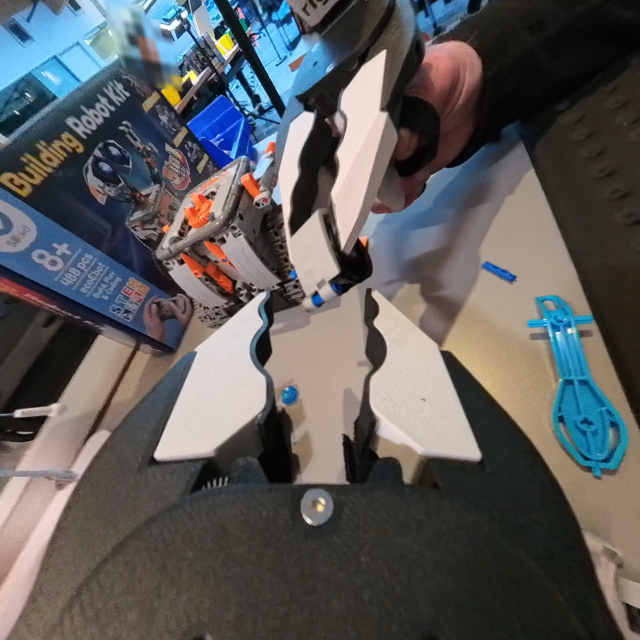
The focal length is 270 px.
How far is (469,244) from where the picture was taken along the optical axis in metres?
0.218

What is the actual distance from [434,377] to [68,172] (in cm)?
38.3

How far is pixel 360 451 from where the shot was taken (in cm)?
17.9

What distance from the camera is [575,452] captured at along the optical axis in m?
0.126

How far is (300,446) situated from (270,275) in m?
0.139

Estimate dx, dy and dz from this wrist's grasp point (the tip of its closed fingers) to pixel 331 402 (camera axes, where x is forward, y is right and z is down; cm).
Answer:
(5.8, 0.9, 8.0)

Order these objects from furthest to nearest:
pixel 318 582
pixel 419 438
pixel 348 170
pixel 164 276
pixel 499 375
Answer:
1. pixel 164 276
2. pixel 499 375
3. pixel 348 170
4. pixel 419 438
5. pixel 318 582

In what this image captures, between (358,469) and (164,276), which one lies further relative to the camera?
(164,276)

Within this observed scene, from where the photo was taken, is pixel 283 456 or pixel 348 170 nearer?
pixel 348 170

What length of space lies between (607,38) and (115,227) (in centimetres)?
45.4

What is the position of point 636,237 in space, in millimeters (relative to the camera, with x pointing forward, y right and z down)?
(148, 174, -46)

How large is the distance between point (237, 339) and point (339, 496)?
2.47 inches

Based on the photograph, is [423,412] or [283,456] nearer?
[423,412]

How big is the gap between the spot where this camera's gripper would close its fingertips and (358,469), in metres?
0.118

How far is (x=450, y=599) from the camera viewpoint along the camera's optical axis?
0.129 ft

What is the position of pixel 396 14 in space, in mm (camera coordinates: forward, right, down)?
(133, 38, -152)

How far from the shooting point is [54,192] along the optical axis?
0.851 feet

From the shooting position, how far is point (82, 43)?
4.964 meters

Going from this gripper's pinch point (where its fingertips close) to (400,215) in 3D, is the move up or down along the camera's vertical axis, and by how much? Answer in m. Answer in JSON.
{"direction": "up", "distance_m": 0.091}

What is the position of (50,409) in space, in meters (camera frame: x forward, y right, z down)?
(0.205, -0.206, 0.068)

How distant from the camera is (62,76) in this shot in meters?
4.879

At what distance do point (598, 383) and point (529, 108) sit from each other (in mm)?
216

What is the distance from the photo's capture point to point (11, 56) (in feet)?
14.577

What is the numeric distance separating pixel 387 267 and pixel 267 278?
11.0cm

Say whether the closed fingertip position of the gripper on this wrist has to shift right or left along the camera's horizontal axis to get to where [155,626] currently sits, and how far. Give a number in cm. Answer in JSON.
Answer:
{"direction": "left", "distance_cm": 2.3}

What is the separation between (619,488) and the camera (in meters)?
0.120

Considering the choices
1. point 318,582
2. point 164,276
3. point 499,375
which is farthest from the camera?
point 164,276
